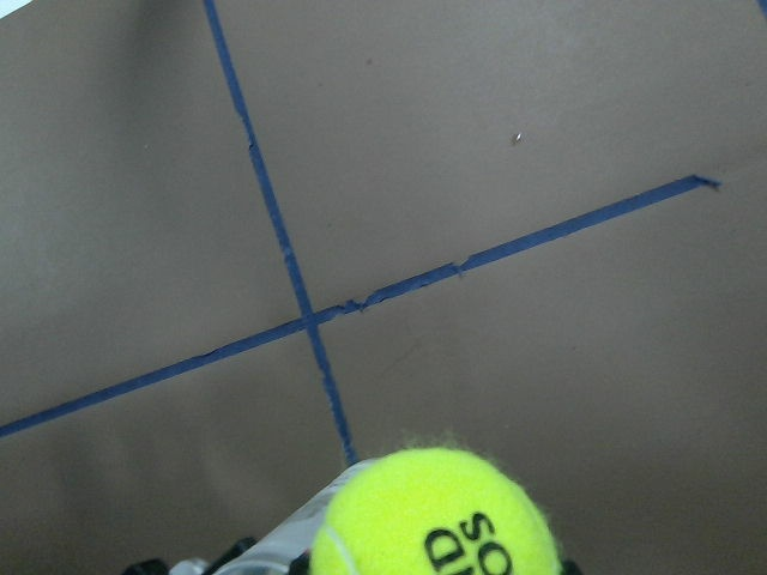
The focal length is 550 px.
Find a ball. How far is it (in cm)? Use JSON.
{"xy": [424, 512], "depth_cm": 11.9}
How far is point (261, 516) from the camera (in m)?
0.445
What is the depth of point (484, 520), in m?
0.124
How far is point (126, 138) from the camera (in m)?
0.506
